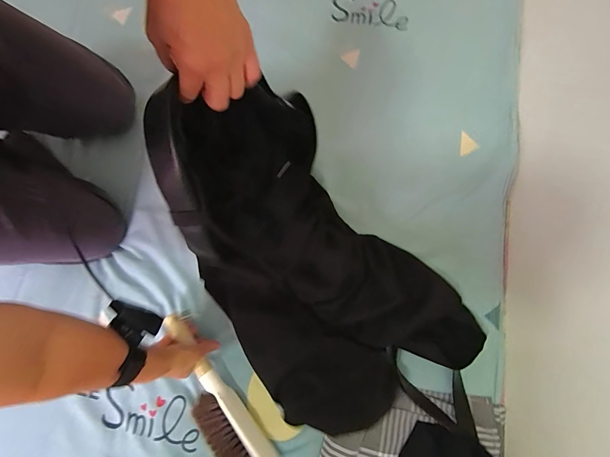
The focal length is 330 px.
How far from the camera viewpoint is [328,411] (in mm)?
474

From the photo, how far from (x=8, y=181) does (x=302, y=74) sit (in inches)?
22.58

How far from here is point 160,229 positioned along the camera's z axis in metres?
0.660

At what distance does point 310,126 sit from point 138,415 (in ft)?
2.076

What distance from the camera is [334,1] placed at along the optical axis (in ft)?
2.562

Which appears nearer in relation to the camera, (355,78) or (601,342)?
(601,342)

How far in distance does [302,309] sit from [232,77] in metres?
0.374

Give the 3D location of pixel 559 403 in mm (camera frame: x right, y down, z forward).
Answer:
(410, 282, 526)

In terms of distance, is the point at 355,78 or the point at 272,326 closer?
the point at 272,326

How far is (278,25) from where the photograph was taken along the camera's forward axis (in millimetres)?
761

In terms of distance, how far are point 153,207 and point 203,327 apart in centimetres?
26.1

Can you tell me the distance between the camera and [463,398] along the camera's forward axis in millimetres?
566

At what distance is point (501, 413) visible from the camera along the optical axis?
1.847 feet

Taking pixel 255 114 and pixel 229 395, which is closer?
pixel 255 114

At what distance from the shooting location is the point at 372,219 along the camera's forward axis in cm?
65.6

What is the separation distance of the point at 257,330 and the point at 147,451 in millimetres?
287

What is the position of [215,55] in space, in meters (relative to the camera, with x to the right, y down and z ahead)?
(-0.072, -0.140, 0.264)

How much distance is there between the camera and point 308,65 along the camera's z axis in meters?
0.741

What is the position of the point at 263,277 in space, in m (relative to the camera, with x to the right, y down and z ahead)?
(-0.065, 0.076, 0.504)

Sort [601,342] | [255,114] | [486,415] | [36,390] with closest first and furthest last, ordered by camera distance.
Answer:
[36,390] < [255,114] < [601,342] < [486,415]

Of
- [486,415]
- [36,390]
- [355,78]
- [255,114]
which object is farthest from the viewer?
[355,78]

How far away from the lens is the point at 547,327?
22.29 inches

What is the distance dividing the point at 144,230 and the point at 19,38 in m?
0.359
